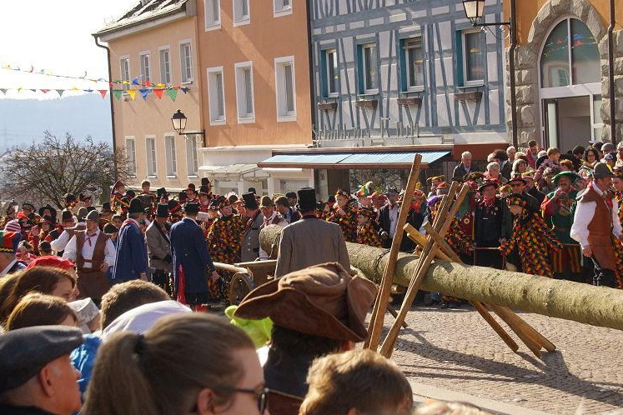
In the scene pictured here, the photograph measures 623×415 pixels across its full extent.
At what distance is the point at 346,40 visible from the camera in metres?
26.3

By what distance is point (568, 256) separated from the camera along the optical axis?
43.1 ft

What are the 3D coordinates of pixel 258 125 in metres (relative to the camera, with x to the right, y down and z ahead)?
(-1.64, -2.53, 31.18)

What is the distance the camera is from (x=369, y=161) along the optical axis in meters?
24.8

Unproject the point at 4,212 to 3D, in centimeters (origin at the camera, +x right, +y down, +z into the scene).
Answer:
(-909, 13, 3019)

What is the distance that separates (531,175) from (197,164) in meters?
22.3

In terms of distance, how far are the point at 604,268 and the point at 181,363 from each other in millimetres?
10499

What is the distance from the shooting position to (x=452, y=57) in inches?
899

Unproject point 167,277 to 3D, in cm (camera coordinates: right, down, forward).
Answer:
(-223, 108, 1571)

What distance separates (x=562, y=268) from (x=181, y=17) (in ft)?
78.1

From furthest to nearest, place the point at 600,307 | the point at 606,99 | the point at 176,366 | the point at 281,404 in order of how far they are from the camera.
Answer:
the point at 606,99
the point at 600,307
the point at 281,404
the point at 176,366

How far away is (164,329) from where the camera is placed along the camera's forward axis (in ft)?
9.08

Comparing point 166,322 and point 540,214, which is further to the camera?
point 540,214

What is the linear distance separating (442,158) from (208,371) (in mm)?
20379

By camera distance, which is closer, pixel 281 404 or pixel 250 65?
pixel 281 404

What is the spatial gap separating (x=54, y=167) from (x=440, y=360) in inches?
1016

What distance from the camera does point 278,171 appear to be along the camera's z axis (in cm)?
2964

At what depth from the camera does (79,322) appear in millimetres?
5241

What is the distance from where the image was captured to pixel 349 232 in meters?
15.4

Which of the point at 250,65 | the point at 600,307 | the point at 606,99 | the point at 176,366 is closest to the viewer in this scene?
the point at 176,366

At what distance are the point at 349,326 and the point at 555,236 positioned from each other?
925 centimetres

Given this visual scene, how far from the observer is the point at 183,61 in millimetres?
35291
